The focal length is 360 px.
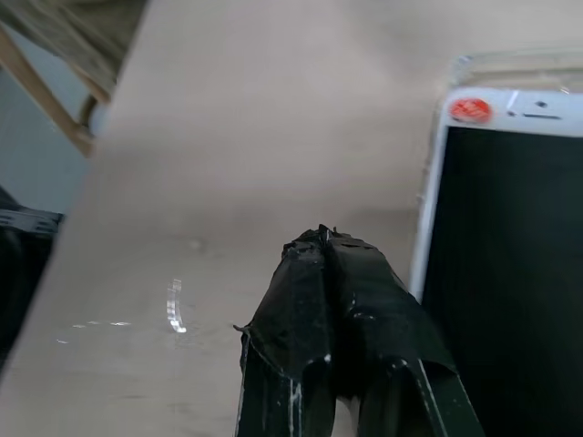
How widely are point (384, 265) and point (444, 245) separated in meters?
0.038

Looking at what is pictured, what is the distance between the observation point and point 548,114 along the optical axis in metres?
0.103

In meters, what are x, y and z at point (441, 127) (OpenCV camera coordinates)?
(0.050, -0.029, 0.115)

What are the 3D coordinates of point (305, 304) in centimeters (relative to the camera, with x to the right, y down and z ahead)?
(0.3, 1.5, 6.2)

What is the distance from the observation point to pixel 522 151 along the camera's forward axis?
0.104 m

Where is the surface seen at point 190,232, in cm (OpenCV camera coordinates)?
(-3.3, 0.5, 12.5)

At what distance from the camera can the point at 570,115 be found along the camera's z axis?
0.331ft

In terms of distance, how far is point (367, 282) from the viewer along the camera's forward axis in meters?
0.066

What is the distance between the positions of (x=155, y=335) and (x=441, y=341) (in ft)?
0.288

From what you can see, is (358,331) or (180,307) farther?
(180,307)

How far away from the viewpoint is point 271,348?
0.056m

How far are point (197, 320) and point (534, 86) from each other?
0.130 m

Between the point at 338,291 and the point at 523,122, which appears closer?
the point at 338,291

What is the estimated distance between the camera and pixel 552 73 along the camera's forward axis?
114 millimetres

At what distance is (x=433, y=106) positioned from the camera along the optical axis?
119 millimetres

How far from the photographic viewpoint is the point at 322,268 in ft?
0.241

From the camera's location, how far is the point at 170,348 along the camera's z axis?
4.30 inches

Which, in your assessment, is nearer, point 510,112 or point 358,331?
point 358,331

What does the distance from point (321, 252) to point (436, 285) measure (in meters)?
0.038

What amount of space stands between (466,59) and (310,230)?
0.280 ft

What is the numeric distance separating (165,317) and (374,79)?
0.110m
